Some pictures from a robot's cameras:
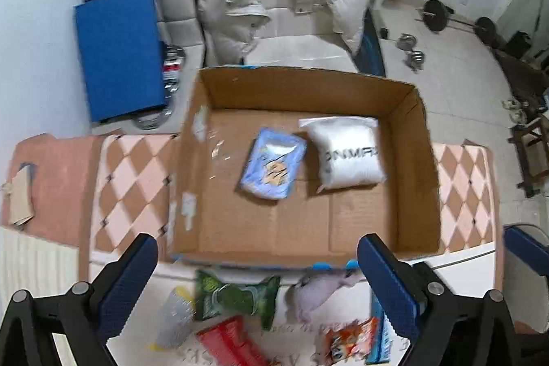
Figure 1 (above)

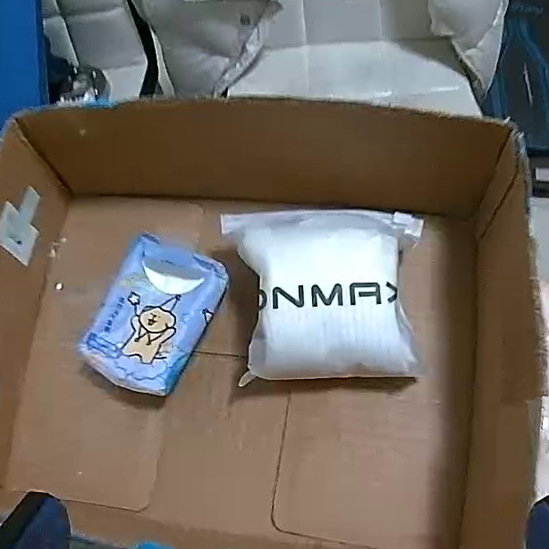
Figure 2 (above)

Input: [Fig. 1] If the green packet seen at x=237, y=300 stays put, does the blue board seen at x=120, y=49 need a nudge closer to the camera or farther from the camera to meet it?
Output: closer
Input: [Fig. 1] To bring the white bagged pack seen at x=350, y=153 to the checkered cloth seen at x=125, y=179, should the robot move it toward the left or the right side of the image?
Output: left
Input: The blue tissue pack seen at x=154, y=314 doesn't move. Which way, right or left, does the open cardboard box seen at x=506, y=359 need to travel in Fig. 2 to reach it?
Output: left
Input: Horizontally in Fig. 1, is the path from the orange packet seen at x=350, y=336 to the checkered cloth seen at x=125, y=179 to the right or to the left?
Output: left
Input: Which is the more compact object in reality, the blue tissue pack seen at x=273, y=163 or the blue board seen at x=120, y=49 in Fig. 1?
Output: the blue tissue pack
